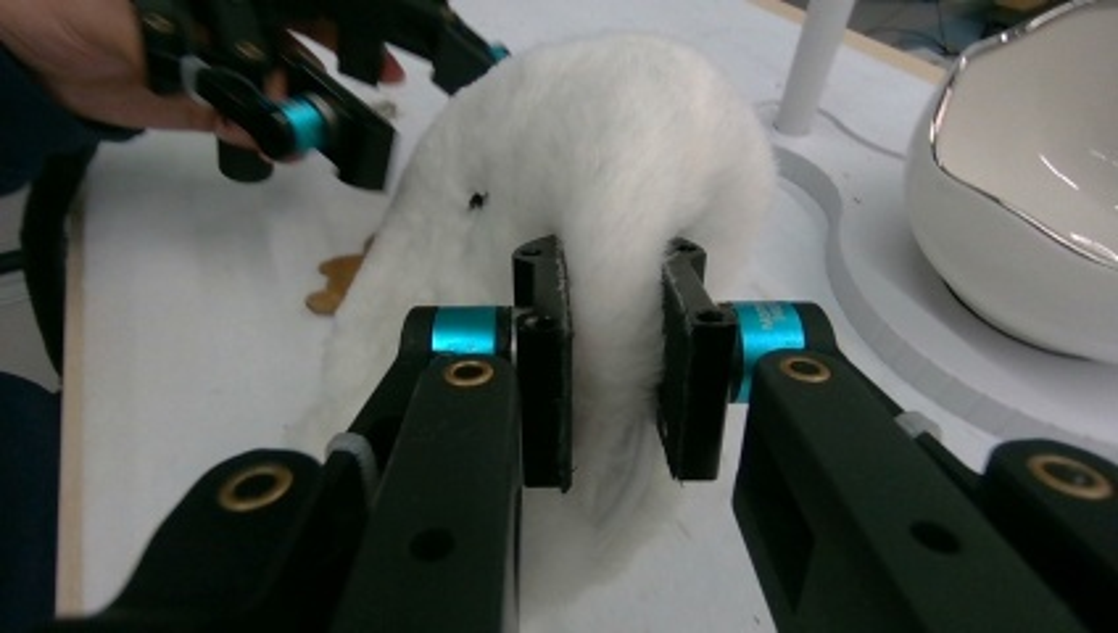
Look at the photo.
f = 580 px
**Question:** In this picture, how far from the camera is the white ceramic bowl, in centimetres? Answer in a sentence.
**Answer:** The white ceramic bowl is at a depth of 21.6 centimeters.

